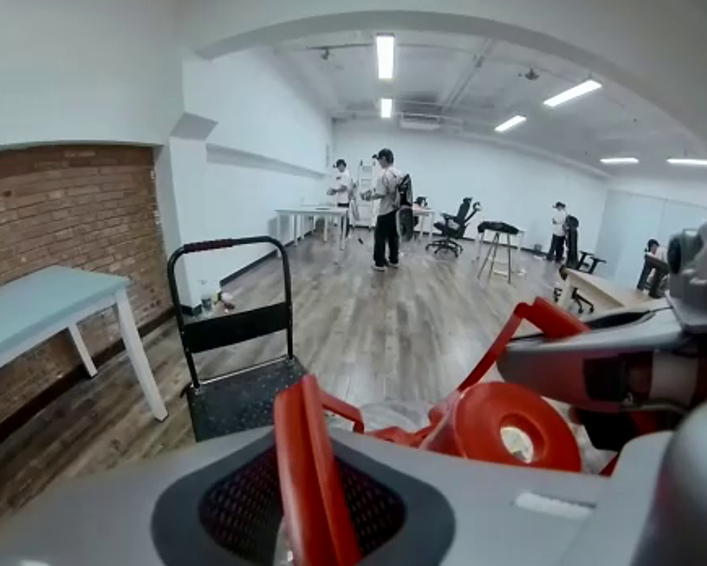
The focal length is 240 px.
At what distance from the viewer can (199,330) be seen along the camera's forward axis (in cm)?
81.2

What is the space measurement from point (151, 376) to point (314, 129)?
5.477m

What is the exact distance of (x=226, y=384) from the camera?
0.948 metres

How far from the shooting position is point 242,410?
33.07 inches

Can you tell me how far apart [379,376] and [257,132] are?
9.766 ft

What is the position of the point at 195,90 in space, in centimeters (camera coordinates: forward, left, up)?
(125.0, 100.3, 140.6)

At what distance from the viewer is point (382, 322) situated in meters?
2.052

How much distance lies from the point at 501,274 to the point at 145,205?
15.410 feet

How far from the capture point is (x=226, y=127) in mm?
2006

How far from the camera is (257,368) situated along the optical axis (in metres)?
1.086

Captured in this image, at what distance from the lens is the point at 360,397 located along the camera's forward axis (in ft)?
4.080

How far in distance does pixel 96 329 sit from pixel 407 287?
115.58 inches

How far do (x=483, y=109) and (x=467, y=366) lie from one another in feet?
21.070

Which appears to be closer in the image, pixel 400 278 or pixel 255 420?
pixel 255 420

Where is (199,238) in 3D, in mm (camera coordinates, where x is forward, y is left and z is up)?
(1706, 1224, 391)

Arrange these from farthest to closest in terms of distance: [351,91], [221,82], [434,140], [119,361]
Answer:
1. [434,140]
2. [351,91]
3. [221,82]
4. [119,361]

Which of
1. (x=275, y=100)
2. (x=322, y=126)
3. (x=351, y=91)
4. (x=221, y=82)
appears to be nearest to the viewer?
(x=221, y=82)

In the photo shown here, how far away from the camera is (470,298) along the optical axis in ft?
9.118

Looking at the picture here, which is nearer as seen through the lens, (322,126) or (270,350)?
(270,350)

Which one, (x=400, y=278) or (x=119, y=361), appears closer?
(x=119, y=361)

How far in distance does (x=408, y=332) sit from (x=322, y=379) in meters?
0.887

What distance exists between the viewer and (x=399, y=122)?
5924 millimetres

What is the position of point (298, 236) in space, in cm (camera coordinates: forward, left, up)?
(480.6, 108.4, 94.9)
